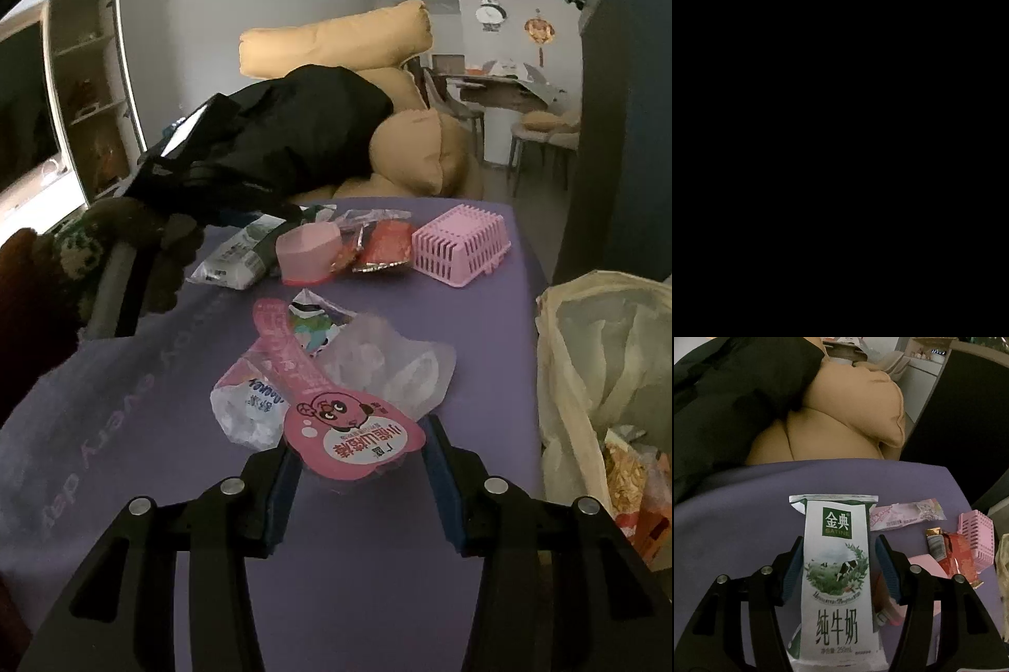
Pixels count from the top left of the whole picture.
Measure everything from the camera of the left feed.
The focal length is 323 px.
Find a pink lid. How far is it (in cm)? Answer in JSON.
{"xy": [310, 249], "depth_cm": 25.1}
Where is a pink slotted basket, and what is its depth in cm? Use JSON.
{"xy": [462, 244], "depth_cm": 22.1}
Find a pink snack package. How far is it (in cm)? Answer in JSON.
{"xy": [347, 432], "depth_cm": 10.6}
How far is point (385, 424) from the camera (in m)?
0.113
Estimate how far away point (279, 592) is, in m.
0.104
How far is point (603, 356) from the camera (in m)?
0.187
